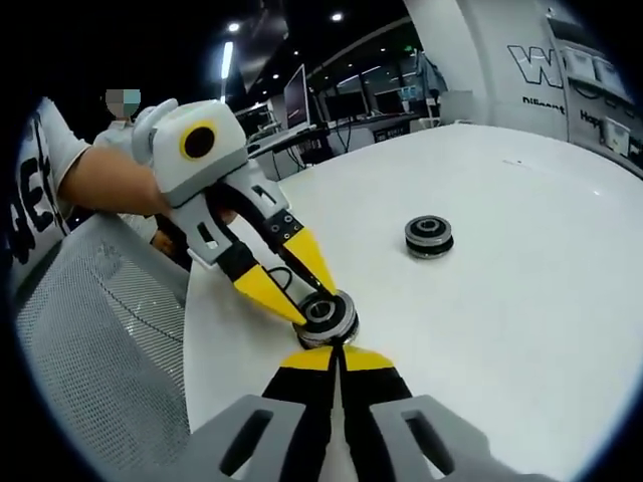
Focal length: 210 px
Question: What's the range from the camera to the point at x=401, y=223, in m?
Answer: Somewhere near 0.216 meters.

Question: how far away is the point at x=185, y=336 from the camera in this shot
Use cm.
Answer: Estimated at 16.4 centimeters.

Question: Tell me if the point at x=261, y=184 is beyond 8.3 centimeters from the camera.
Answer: yep

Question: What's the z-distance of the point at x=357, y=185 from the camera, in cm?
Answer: I'd say 35.1 centimeters.

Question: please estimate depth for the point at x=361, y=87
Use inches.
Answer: The camera is 132.3 inches from the point at x=361, y=87.

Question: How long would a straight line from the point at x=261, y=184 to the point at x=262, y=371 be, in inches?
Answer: Approximately 5.3 inches.

